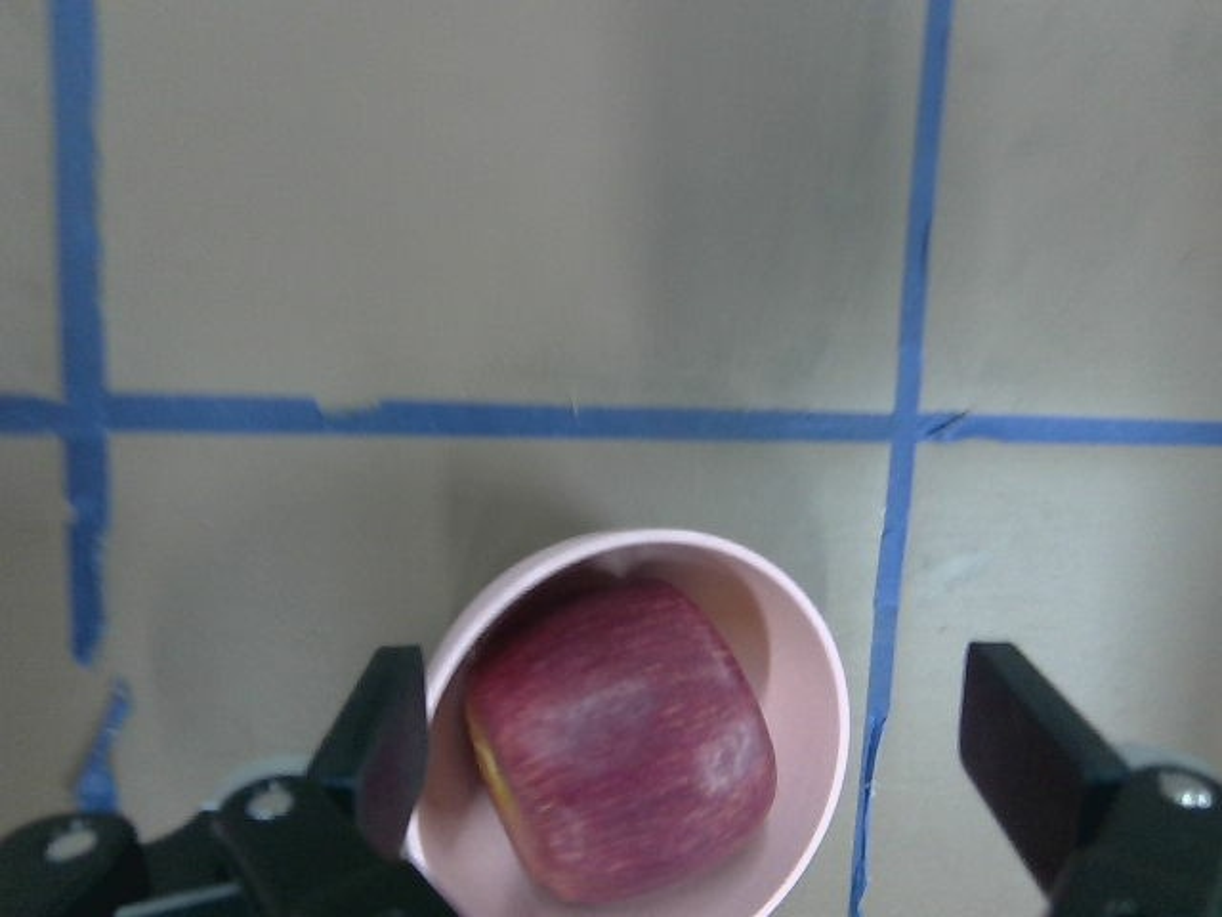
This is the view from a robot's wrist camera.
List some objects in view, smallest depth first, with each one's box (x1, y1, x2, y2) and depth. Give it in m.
red apple: [466, 581, 775, 904]; 0.223 m
pink bowl: [405, 529, 850, 917]; 0.257 m

